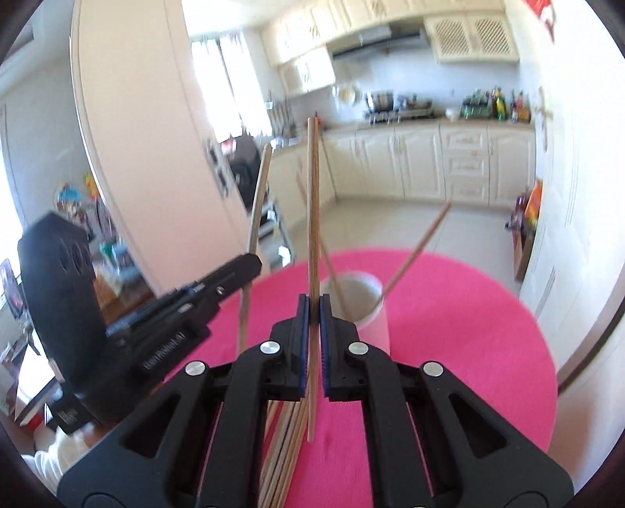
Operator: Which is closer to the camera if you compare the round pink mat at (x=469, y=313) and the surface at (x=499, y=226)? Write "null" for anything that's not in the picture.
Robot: The round pink mat at (x=469, y=313)
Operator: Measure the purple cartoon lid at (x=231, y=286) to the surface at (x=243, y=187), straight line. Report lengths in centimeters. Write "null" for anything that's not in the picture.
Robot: null
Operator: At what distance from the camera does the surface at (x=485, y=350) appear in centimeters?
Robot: About 21 cm
